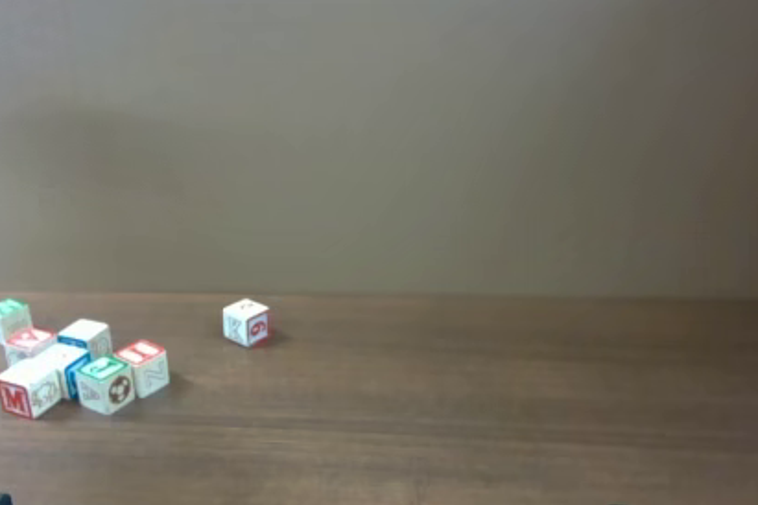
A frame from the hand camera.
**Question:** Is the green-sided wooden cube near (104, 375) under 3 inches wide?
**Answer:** Yes.

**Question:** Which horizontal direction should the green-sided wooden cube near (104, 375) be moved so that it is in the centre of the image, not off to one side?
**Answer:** right

